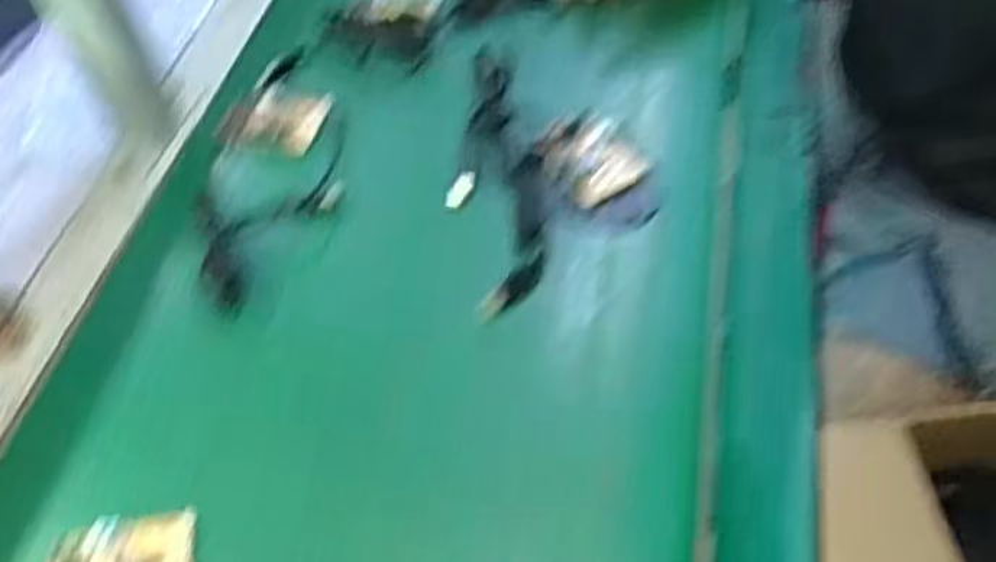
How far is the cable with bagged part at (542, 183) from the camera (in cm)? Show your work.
Edges: (487, 47), (487, 321)
True size ≈ 19.4 cm
Apparent size = 321 - 47 = 274 px
Focal length ≈ 930 px
Depth = focal length · true size / apparent size = 930 · 19.4 / 274 = 65.8 cm
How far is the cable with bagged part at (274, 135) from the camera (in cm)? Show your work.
Edges: (302, 47), (224, 314)
True size ≈ 20.1 cm
Apparent size = √((302 - 224)² + (314 - 47)²) = 278 px
Depth = focal length · true size / apparent size = 930 · 20.1 / 278 = 67.2 cm
